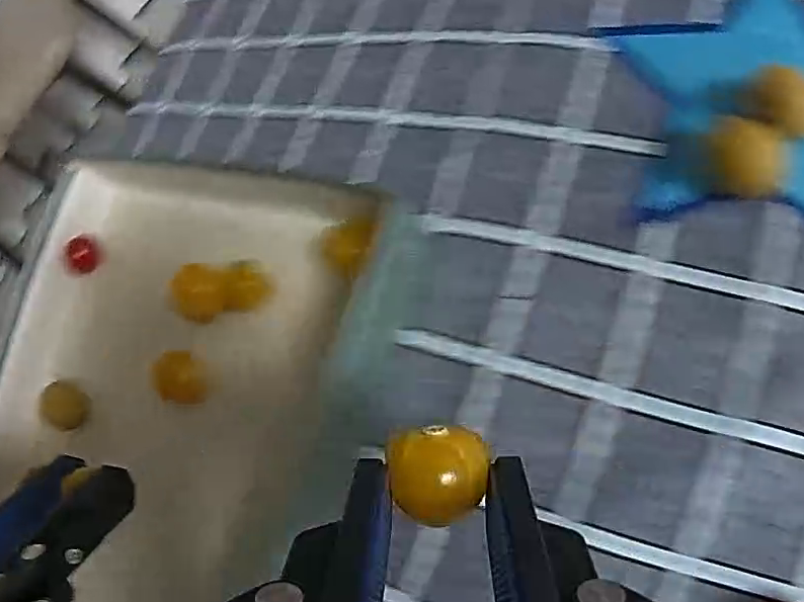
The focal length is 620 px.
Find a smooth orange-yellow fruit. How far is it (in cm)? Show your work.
Location: (435, 464)
Edge pixels: (437, 425), (437, 526)
Span in the image = 526 − 425 = 101 px
Physical span ≈ 1.9 cm
Distance = focal length × physical span / span in the image = 620 × 1.9 / 101 = 11.7 cm
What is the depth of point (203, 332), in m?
0.250
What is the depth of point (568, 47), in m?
0.222
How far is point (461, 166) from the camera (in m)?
0.226
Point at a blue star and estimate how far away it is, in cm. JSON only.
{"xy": [694, 68], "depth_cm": 20.0}
